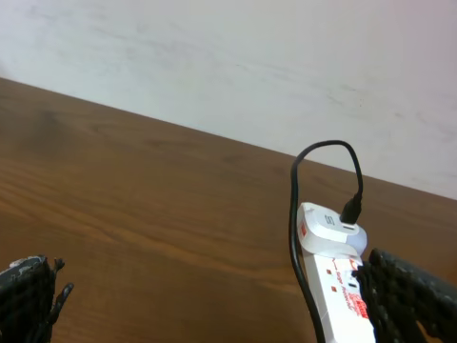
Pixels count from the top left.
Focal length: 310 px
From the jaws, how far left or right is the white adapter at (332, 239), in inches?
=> Right 5.4 in.
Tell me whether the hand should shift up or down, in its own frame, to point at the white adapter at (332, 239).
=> Down.
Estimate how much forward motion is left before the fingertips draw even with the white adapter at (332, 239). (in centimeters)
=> 19.7 cm.
